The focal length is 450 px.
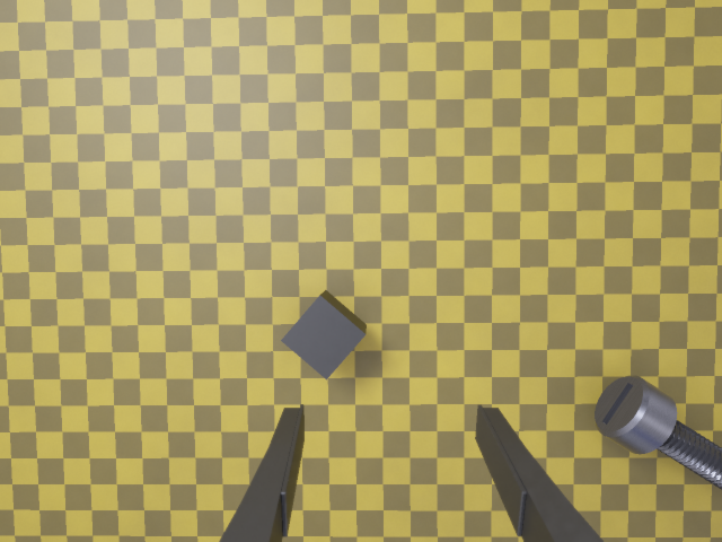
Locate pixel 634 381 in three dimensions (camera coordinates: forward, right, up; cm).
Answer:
(24.5, 15.0, -6.0)

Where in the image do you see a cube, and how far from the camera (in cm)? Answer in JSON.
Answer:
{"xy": [325, 334], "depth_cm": 23.5}

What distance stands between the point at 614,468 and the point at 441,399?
0.111 m

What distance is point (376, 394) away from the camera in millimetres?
269

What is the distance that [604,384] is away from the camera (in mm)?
265

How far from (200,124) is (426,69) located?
0.448 ft

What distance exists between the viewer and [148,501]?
10.81 inches

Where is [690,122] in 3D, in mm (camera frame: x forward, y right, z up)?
(257, 190, 85)

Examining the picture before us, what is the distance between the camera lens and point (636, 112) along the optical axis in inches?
10.15

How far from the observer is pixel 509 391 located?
0.267 metres

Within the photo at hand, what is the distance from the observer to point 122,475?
27.4 centimetres

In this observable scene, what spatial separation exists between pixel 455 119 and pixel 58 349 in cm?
27.5

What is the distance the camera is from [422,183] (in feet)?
0.860

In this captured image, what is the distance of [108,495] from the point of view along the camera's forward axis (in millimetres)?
275

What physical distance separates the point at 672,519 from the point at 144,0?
0.438 m

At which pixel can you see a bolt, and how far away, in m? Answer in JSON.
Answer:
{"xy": [652, 424], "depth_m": 0.228}
